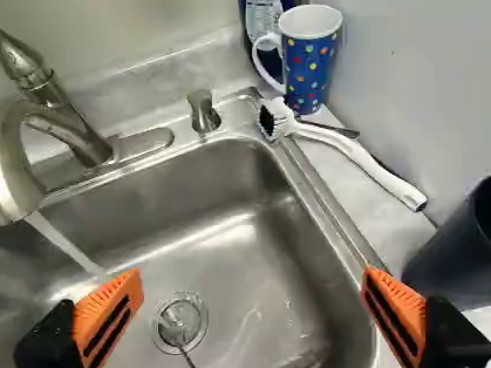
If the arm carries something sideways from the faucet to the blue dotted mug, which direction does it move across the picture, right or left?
Right
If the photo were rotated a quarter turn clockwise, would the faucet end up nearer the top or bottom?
Top
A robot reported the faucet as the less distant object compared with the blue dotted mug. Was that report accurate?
Yes
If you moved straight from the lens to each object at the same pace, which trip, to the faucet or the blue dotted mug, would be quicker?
The faucet
